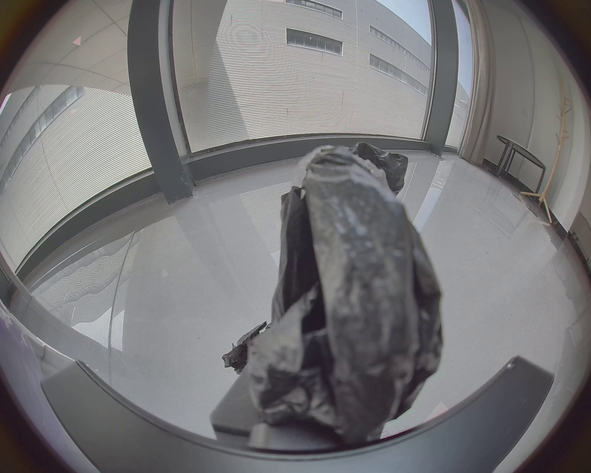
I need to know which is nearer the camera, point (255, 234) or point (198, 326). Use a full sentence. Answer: Of point (255, 234) and point (198, 326), nearest the camera position is point (198, 326).
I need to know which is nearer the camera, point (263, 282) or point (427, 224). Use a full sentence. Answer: Of point (263, 282) and point (427, 224), nearest the camera position is point (263, 282).
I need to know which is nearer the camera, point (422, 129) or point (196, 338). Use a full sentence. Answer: Of point (422, 129) and point (196, 338), nearest the camera position is point (196, 338).
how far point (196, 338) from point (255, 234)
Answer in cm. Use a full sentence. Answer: The segment joining point (196, 338) and point (255, 234) has a length of 15 cm.
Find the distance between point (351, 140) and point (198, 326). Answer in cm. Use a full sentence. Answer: Measured point to point, point (351, 140) and point (198, 326) are 67 cm apart.
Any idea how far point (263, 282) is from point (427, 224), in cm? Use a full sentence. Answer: The direct distance between point (263, 282) and point (427, 224) works out to 28 cm.
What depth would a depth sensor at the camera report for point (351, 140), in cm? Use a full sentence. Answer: Point (351, 140) sits 53 cm from the camera.
